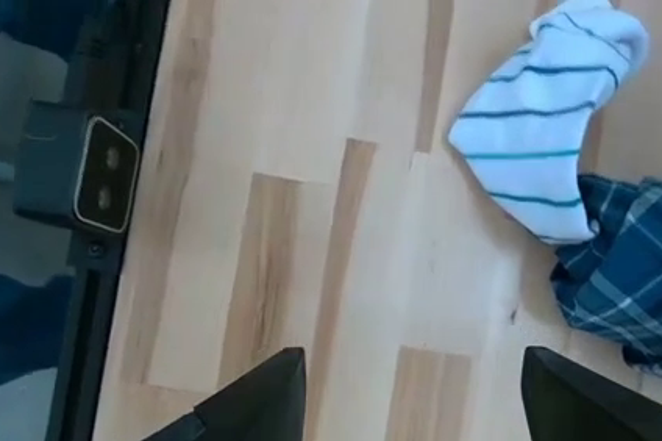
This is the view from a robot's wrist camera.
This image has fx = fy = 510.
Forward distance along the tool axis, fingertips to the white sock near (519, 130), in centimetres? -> About 14.4 cm
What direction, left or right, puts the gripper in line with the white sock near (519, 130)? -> Right
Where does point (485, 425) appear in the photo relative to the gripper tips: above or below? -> Below
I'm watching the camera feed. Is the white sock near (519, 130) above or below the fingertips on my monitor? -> Above
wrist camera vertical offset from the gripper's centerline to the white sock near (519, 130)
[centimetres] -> Up 4.0 cm
